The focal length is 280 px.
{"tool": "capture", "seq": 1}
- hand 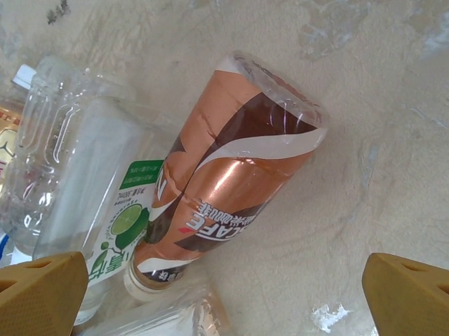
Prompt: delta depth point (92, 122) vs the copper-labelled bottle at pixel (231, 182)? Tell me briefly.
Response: Estimated 0.028 m.

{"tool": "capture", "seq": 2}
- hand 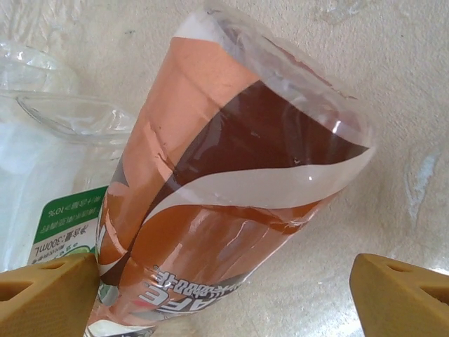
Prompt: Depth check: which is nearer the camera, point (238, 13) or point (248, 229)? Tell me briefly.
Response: Point (248, 229).

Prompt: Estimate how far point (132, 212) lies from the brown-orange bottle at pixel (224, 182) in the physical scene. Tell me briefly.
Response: Estimated: 0.029 m.

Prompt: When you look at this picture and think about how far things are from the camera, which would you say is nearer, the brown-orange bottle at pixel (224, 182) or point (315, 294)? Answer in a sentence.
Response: The brown-orange bottle at pixel (224, 182) is nearer.

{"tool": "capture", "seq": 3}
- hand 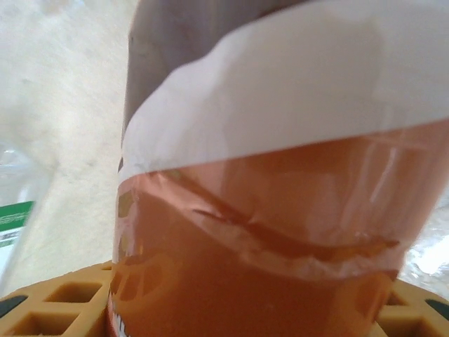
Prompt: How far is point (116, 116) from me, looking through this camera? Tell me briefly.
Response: About 0.138 m.

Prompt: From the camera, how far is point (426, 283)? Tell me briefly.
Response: 0.105 m.

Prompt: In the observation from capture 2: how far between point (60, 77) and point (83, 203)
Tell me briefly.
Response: Close to 0.094 m.

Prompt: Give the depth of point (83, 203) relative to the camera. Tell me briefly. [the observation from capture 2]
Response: Estimated at 0.095 m.

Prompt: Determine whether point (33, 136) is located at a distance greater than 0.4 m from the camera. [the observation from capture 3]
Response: no

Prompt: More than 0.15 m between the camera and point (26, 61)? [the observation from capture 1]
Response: yes

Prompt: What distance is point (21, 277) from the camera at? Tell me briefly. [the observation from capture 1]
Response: Around 0.072 m.

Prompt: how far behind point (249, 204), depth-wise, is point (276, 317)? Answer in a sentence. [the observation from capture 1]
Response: I'd say 0.049 m.

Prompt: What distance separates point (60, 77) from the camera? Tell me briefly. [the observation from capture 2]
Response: Maybe 0.153 m.

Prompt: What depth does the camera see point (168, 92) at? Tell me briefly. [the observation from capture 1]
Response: Maybe 0.195 m.

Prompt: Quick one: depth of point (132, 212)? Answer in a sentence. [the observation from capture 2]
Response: That's 0.071 m.

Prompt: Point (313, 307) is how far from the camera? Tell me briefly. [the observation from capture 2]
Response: Maybe 0.120 m.

